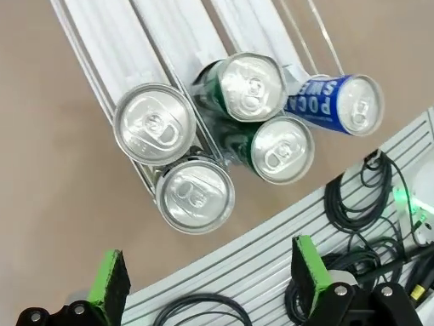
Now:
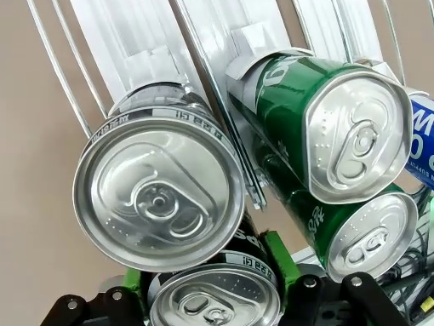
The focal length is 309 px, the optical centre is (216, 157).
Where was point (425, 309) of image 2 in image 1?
[415, 297]
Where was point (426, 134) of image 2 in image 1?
[318, 94]
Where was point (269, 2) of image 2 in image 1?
[213, 37]
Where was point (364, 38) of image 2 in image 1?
[285, 52]
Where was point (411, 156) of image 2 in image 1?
[314, 112]
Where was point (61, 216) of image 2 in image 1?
[79, 203]
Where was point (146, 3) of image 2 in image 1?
[135, 45]
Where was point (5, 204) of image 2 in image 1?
[34, 198]
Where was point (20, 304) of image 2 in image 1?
[40, 294]
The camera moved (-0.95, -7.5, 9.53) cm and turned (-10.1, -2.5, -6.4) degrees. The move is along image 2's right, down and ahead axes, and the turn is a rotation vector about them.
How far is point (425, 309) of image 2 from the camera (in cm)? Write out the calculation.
Match in image 1: (415, 297)
Lens distortion: too large to triangulate
Depth ≈ 61.1 cm
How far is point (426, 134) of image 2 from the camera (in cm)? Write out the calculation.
Match in image 1: (318, 94)
Lens distortion: too large to triangulate
Depth ≈ 14.6 cm
